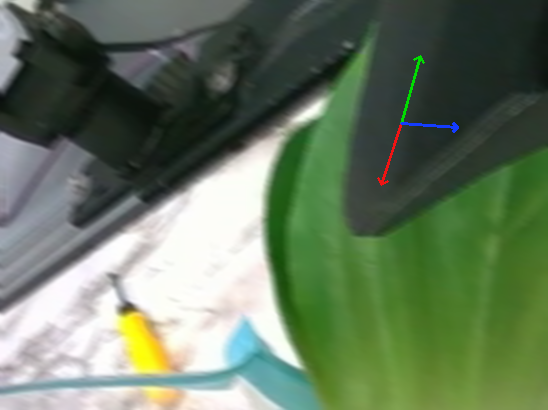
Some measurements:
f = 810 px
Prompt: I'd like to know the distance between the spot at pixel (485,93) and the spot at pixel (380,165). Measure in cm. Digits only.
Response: 3.7

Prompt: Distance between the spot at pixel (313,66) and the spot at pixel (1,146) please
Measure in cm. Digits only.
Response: 54.0

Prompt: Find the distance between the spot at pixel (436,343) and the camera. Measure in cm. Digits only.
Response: 17.2

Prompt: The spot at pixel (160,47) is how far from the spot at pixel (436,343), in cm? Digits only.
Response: 58.9

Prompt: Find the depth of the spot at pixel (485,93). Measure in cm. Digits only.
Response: 9.6

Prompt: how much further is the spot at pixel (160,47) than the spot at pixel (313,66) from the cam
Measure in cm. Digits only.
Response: 19.7

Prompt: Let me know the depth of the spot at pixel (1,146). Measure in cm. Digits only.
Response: 93.8

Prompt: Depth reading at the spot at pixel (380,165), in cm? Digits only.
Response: 13.1

